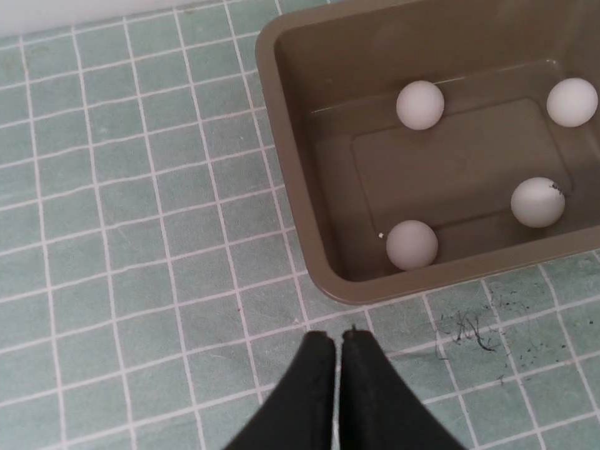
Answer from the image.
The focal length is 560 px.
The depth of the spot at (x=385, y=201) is 47.0 cm.
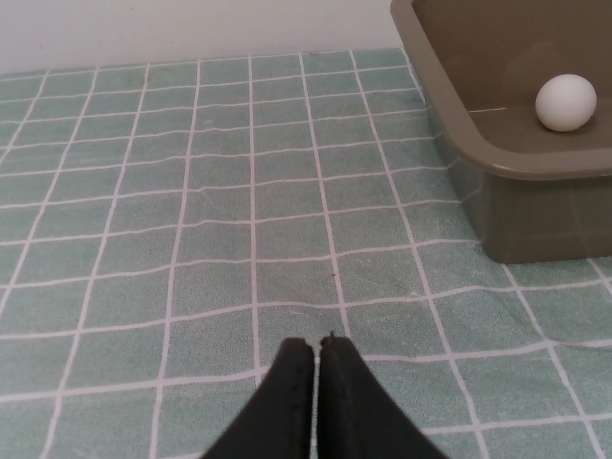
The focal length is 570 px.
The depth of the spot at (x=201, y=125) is 46.4 cm.
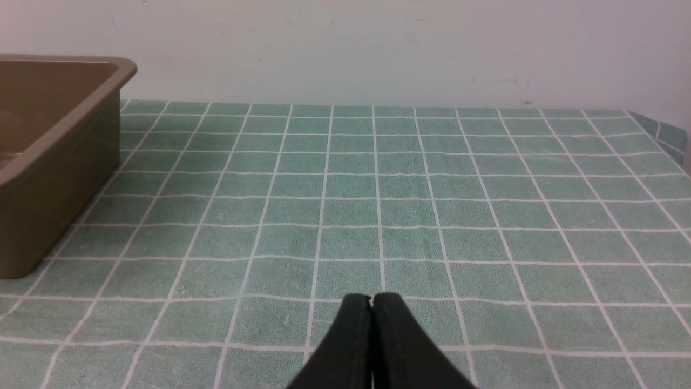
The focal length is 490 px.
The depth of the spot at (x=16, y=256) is 32.5 cm.
